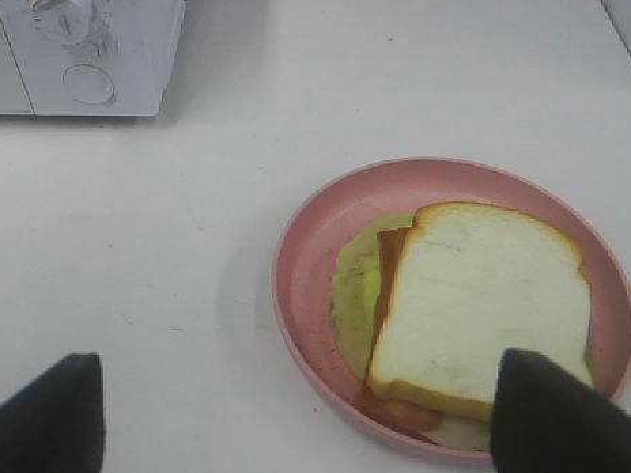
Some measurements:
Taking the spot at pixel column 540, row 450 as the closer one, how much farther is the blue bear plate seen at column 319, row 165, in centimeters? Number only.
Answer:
no blue bear plate in this image
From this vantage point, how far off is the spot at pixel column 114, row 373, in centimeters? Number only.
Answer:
39.0
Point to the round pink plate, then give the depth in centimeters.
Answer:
column 313, row 242, 43.8 centimetres
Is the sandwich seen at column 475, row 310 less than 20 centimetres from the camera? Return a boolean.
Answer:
false
